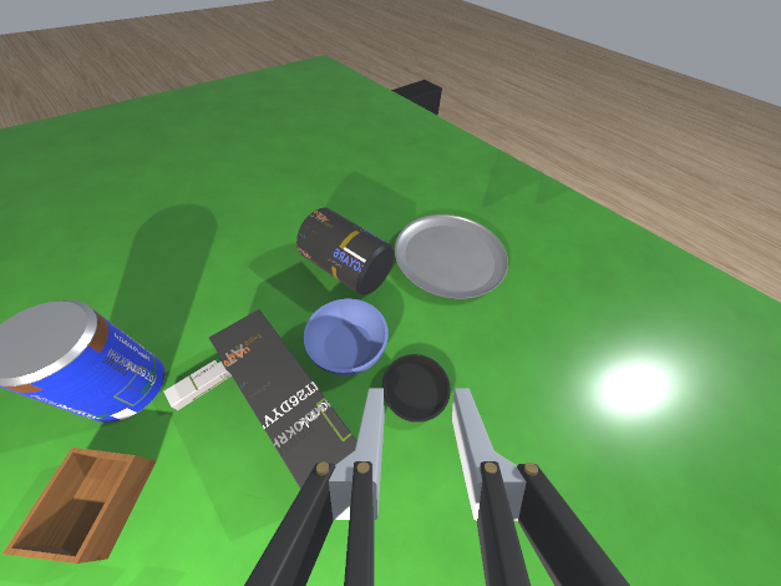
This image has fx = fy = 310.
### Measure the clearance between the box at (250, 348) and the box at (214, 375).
about 0.5 cm

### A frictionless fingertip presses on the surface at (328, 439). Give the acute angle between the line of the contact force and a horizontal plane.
about 90°

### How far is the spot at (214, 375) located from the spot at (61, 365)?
about 11.5 cm

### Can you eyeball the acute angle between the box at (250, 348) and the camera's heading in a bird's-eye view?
about 44°

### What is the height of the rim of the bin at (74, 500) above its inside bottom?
about 2.8 cm

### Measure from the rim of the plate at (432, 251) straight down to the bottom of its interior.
about 0.9 cm

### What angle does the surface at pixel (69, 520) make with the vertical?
about 89°

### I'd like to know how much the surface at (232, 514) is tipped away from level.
about 0°

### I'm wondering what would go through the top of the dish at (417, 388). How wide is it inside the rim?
about 6.9 cm

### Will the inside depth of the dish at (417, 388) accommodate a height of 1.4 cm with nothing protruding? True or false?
false

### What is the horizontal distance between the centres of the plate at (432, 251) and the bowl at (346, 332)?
about 20.3 cm

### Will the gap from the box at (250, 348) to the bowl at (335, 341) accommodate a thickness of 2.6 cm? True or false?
false

